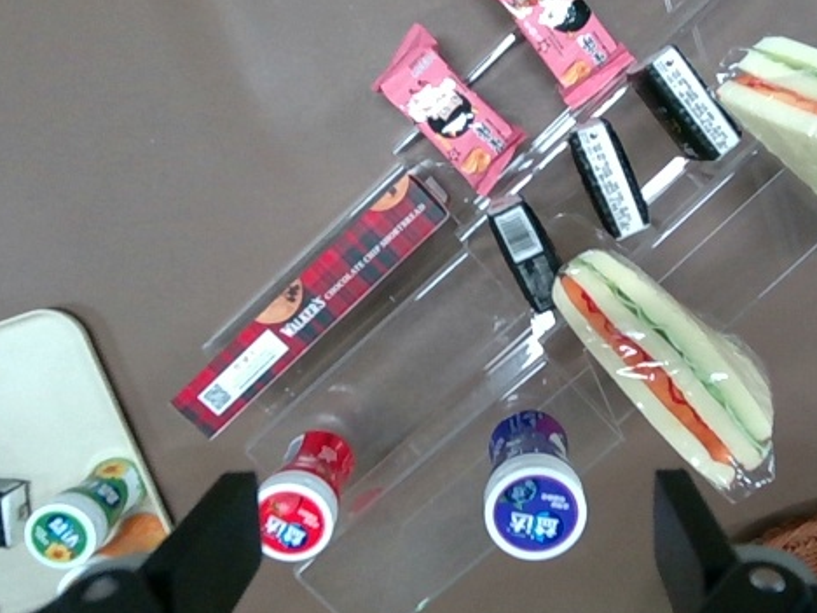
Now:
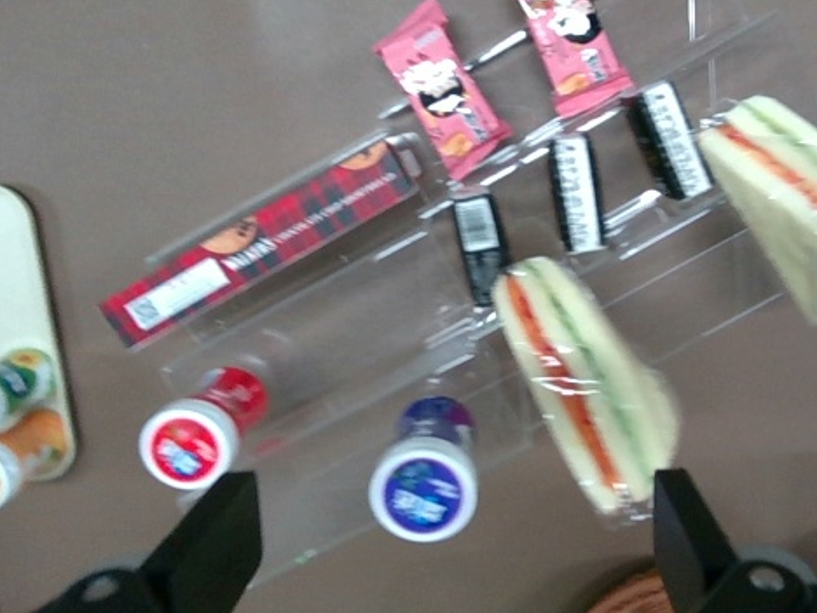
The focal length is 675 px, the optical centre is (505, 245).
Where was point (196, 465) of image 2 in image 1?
[303, 534]
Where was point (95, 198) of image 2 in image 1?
[139, 298]
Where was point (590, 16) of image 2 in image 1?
[576, 2]
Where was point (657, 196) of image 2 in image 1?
[685, 162]
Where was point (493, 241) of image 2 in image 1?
[538, 246]
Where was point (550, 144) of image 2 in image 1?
[571, 136]
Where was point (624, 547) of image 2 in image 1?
[734, 516]
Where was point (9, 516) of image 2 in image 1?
out of view
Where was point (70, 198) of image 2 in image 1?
[116, 304]
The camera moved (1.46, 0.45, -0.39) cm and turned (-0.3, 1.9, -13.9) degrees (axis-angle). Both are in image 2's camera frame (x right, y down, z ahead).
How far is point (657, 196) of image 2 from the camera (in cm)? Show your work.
Same point in image 1: (685, 162)
Lens distortion: small
Corrected for the turn = (685, 162) rotated by (0.3, -1.9, 13.9) degrees = (676, 202)
Disparity in x = 676 - 657 = 19 px
Pixels from centre = 676 - 505 = 171 px
Depth = (focal length · move right - pixels from centre · move ahead) / disparity = (675 · 1.46 - 171 · (-0.39)) / 19 = (985.5 - (-66.69)) / 19 = 1052.19 / 19 = 55.4 cm
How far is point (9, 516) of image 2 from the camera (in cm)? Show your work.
Same point in image 1: out of view, so can't triangulate
Depth ≈ 61.1 cm
